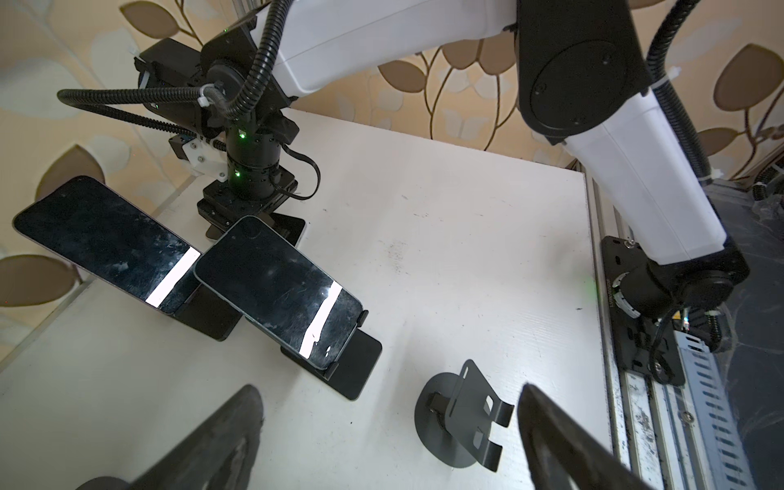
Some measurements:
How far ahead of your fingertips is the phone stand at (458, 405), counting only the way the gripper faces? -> 8.8 centimeters.
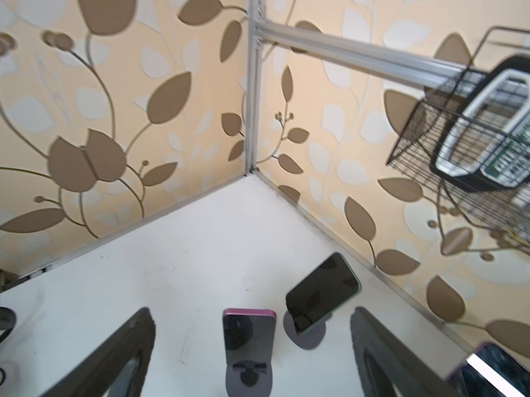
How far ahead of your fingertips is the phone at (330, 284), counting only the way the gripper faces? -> 21.3 centimeters.
